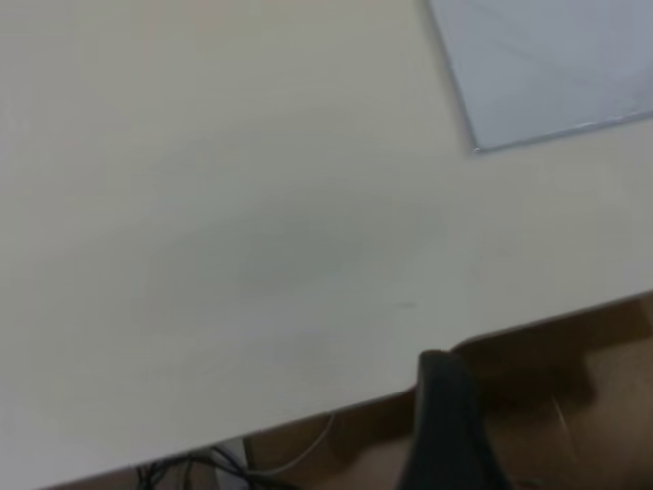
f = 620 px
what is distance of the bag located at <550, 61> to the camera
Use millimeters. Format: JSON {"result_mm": 544}
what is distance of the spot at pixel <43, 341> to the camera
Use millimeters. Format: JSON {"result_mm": 478}
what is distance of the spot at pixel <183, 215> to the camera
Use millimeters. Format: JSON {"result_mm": 509}
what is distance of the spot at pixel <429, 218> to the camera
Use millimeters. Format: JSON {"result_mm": 500}
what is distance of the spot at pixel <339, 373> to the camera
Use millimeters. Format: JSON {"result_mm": 461}
